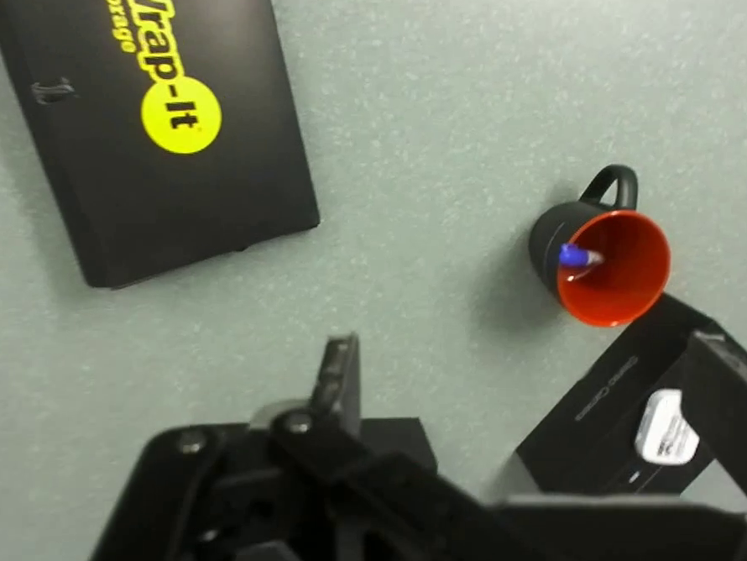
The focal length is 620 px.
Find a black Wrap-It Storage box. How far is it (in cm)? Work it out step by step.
Location: (142, 55)
Edges: (33, 136), (282, 60)
Size in pixels = √((282 − 33)² + (136 − 60)²) = 260 px
Real size ≈ 16.8 cm
Distance = focal length × real size / size in pixels = 620 × 16.8 / 260 = 40.1 cm
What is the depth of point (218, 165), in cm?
43.2
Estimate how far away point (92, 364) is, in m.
0.499
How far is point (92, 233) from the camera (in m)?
0.408
